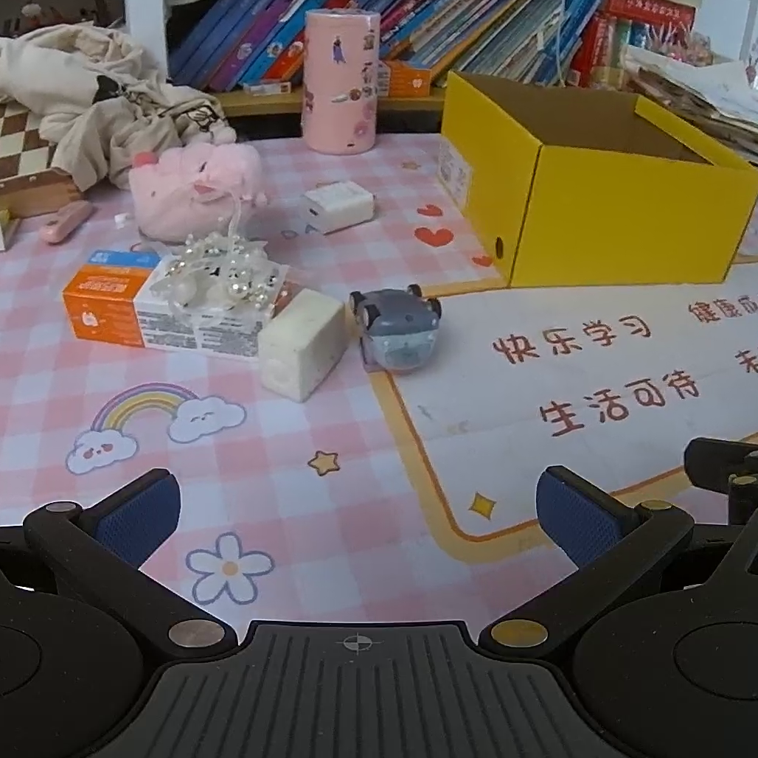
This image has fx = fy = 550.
Question: If this photo were printed on thin paper and held up to a light, would the white charger look to the left or right of the pink plush toy when seen from the front?
Answer: right

Question: If this photo were rotated 180 degrees, which would then sit nearer the top edge, the cream block seen at x=301, y=343 or the pink plush toy?
Answer: the cream block

Question: Excluding the object nearer the right edge of the view, which one remains, the white charger or the pink plush toy?
Answer: the pink plush toy

Question: If I push the chessboard seen at x=5, y=155 from its left side, will it move away from the centre or toward the centre of the photo?
Answer: toward the centre

